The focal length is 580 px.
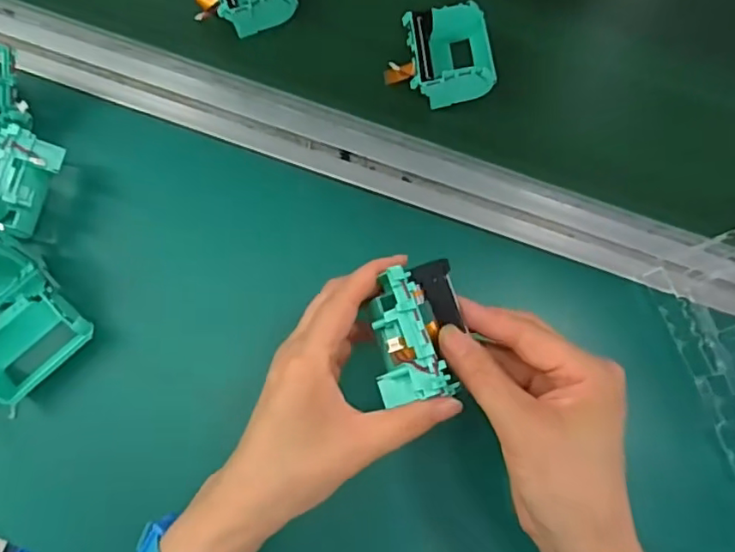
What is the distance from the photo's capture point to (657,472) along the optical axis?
16.69 inches

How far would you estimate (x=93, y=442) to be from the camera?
1.276ft

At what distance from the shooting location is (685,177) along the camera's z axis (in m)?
0.55

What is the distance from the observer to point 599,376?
27.8 centimetres

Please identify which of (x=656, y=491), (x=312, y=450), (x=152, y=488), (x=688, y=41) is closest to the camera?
(x=312, y=450)

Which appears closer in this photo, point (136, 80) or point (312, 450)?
point (312, 450)

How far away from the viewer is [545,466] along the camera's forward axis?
26.9cm

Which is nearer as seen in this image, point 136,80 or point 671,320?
point 671,320

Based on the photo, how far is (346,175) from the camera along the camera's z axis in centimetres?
44.1

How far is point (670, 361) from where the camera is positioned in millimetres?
411

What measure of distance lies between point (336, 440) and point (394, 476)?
0.384 feet

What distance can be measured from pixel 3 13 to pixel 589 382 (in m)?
0.52

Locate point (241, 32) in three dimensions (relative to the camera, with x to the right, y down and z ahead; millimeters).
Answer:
(-102, -197, 456)

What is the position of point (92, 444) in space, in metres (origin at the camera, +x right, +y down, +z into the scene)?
(-0.181, 0.110, 0.389)

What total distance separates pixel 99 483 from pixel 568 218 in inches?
14.56

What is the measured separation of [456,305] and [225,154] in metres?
0.24

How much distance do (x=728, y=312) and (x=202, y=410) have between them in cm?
37.7

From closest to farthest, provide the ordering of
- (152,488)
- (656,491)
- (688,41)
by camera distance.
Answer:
(152,488) → (656,491) → (688,41)

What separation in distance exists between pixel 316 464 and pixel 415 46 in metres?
0.30

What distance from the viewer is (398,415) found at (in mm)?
294

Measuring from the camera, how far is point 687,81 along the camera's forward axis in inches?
21.50

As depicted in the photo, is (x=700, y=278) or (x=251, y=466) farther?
(x=700, y=278)

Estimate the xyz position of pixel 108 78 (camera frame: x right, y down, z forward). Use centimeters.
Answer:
(-20.4, -15.6, 44.9)
